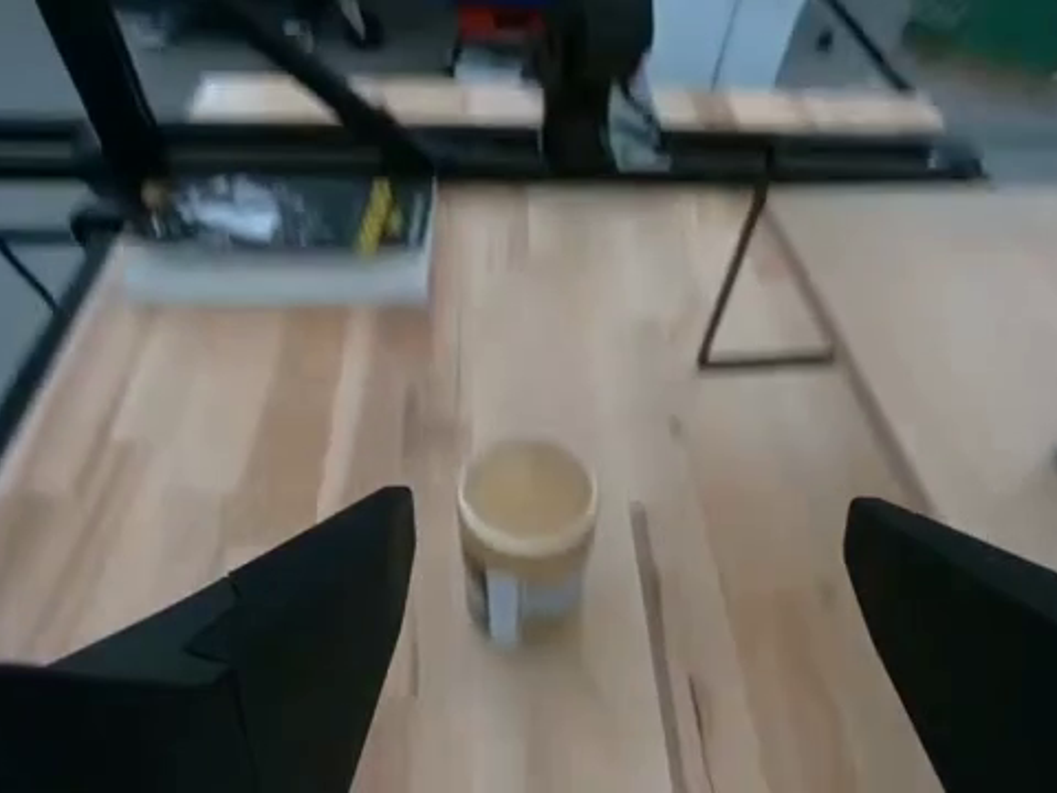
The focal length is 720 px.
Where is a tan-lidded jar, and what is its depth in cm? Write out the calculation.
Pixel: (527, 492)
Opposite edges: (461, 542), (591, 542)
Span in the image = 591 − 461 = 130 px
Real span ≈ 5.3 cm
Distance = focal length × real span / span in the image = 720 × 5.3 / 130 = 29.4 cm
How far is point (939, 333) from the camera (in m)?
0.316
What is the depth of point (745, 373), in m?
0.496
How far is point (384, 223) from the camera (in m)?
0.546
